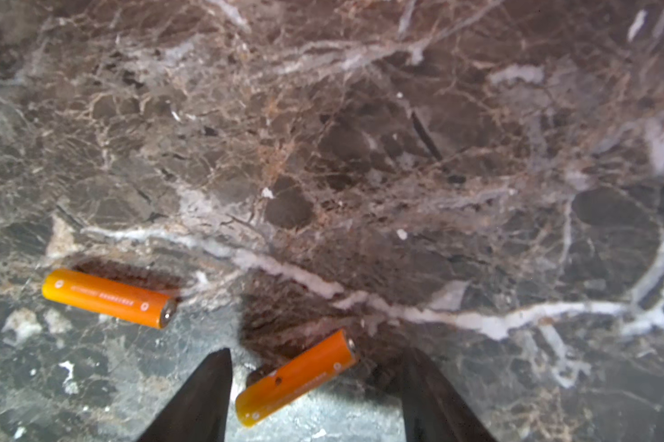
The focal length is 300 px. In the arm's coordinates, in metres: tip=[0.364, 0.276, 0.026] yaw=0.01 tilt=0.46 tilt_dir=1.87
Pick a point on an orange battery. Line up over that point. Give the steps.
Orange battery: pixel (331, 356)
Spot straight below the gripper: (311, 364)
Gap right in the picture ≈ 0.006 m
Gap up in the picture ≈ 0.003 m
Picture right, in the arm's axes = (cos(yaw), sin(yaw)) = (cos(0.01), sin(0.01)) = (1.000, 0.010)
Picture up, in the arm's axes = (-sin(yaw), cos(yaw)) = (-0.010, 1.000)
Move = gap right × picture right + gap up × picture up = 0.006 × (1.000, 0.010) + 0.003 × (-0.010, 1.000) = (0.006, 0.003) m
New position = tip + move = (0.364, 0.276) + (0.006, 0.003) = (0.370, 0.279) m
Distance to move = √(0.006² + 0.003²) = 0.007 m
Lined up to begin with (within 0.02 m)? 0.007 < 0.02, so yes
